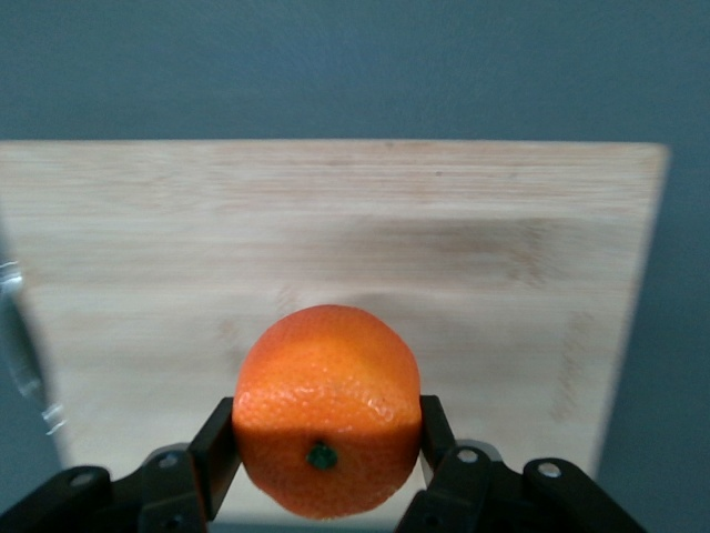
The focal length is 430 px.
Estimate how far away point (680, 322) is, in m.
0.238
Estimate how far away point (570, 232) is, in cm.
21.1
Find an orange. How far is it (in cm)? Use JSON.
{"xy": [326, 413], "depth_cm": 12.5}
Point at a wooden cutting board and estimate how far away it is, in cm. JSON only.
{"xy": [499, 252], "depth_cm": 21.5}
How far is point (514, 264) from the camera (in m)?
0.217
